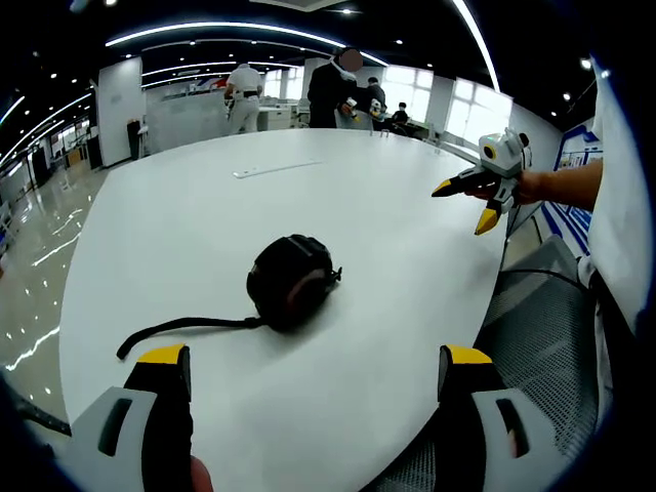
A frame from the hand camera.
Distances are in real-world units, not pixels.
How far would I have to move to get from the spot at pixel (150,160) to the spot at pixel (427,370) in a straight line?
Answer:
Looks like 107.5 cm.
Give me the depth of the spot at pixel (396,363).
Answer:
About 19.3 cm.
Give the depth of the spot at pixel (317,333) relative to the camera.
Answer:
I'd say 21.4 cm.
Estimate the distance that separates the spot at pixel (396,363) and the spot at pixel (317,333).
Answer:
approx 9.0 cm
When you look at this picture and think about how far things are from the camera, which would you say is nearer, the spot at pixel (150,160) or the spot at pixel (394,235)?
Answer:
the spot at pixel (394,235)
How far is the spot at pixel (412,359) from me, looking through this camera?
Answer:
About 19.7 cm from the camera.
